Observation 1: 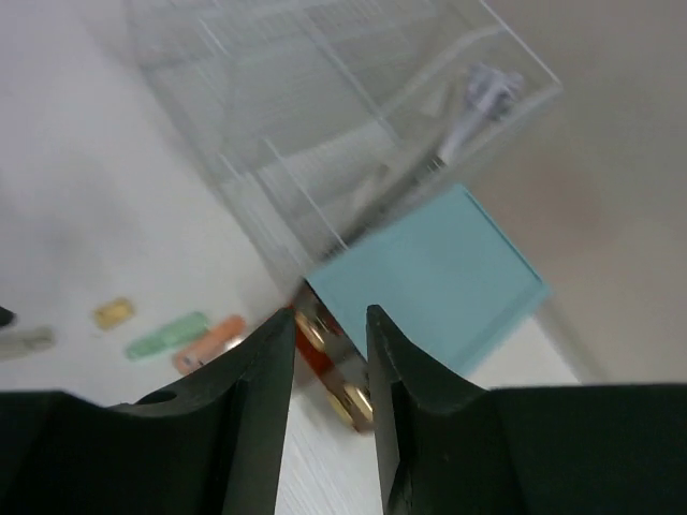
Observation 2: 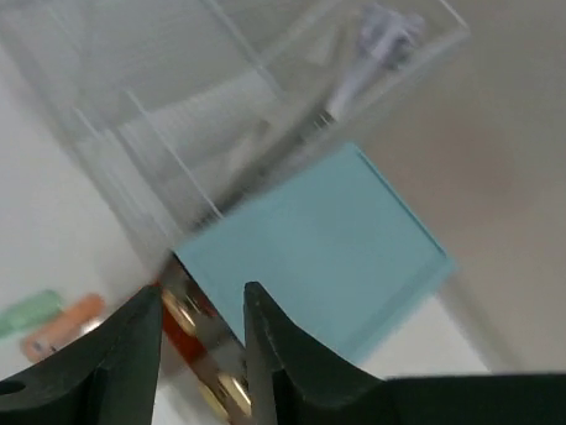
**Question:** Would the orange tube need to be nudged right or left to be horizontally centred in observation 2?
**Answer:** Right.

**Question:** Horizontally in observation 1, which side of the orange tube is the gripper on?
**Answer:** Right.

